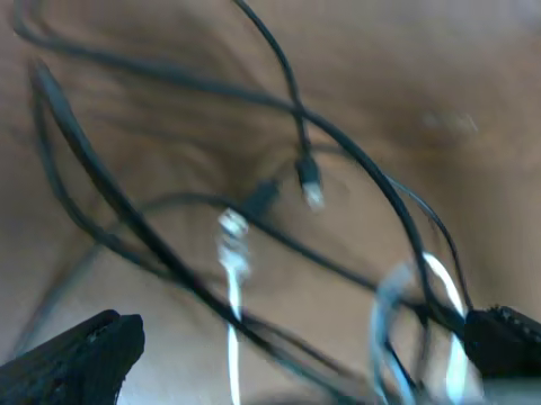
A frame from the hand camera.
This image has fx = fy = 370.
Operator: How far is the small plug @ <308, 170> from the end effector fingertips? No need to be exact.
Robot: 18 centimetres
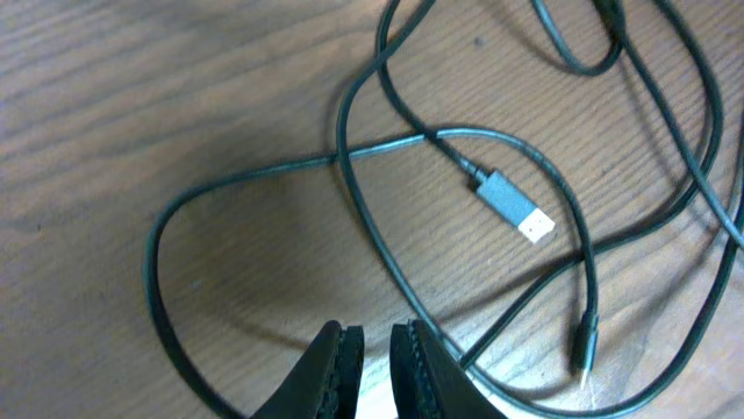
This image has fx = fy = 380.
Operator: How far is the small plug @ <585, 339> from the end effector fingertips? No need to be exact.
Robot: 13 centimetres
